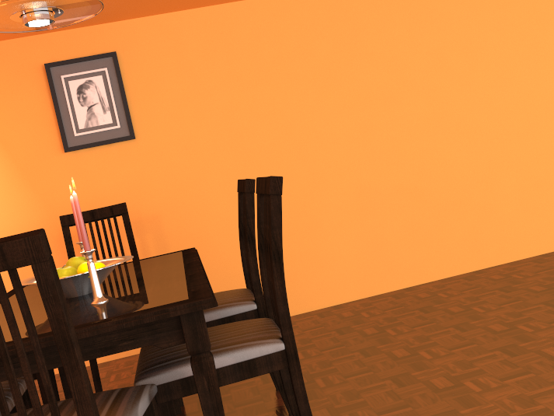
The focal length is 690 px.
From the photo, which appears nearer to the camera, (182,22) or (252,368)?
(252,368)

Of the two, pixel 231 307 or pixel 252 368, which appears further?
pixel 231 307

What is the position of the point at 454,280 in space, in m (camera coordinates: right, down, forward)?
(0.98, 0.40, 3.80)

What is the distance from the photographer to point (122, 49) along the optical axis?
3.60 metres

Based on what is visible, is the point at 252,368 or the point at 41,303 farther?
the point at 41,303

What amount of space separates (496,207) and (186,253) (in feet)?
7.01

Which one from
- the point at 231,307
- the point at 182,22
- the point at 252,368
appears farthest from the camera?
the point at 182,22

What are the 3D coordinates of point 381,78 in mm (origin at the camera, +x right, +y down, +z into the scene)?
(580, -717, 3806)

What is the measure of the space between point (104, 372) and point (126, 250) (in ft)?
2.05

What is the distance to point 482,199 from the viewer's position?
12.8ft

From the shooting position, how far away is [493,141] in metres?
3.91

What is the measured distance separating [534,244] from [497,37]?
1207 millimetres

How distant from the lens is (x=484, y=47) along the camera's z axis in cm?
389

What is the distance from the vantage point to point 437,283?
381 cm

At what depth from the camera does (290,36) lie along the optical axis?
3724 mm

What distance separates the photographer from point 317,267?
3784 mm

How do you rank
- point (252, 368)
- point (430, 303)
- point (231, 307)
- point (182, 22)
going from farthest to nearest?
point (182, 22)
point (430, 303)
point (231, 307)
point (252, 368)

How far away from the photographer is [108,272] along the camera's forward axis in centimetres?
197

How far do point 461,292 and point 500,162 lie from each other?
0.89m

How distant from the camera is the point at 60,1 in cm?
222

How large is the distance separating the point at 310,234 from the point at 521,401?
6.24 feet

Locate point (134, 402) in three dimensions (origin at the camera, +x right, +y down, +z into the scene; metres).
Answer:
(-0.29, 0.40, 1.42)

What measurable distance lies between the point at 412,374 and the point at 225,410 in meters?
0.68
